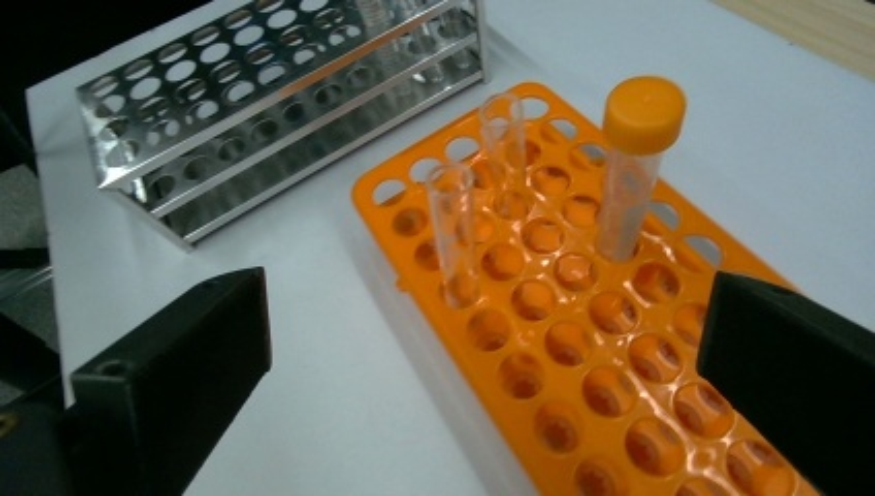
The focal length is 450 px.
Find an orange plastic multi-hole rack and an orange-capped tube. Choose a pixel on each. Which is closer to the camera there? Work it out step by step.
Orange plastic multi-hole rack: at (572, 344), depth ≈ 18.0 cm
Orange-capped tube: at (644, 108), depth ≈ 12.1 cm
Depths: 12.1 < 18.0
Closer to the camera: orange-capped tube
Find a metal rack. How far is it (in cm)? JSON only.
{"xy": [223, 116], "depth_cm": 24.5}
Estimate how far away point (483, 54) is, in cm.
30.6
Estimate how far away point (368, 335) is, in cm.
24.4
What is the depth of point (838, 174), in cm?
24.2
